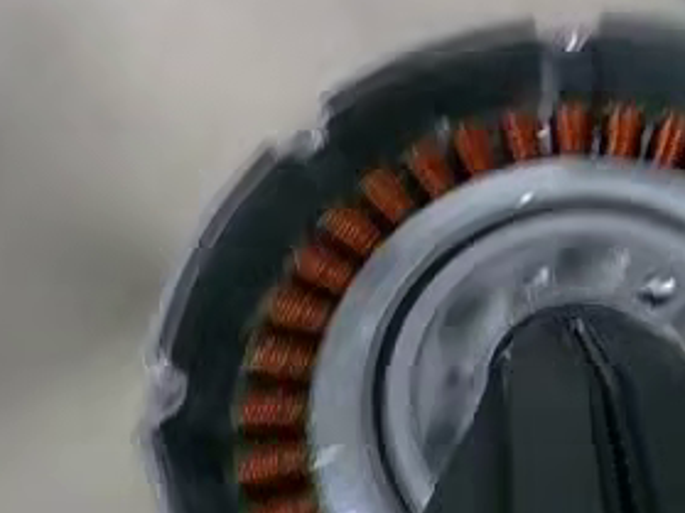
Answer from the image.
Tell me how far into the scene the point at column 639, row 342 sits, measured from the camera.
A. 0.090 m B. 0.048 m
A. 0.090 m
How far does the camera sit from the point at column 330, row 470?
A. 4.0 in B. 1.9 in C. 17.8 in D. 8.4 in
A. 4.0 in
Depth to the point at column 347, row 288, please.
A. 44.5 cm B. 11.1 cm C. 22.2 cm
B. 11.1 cm
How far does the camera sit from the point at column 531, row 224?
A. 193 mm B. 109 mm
B. 109 mm
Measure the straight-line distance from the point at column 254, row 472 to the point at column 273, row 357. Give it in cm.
1.3 cm
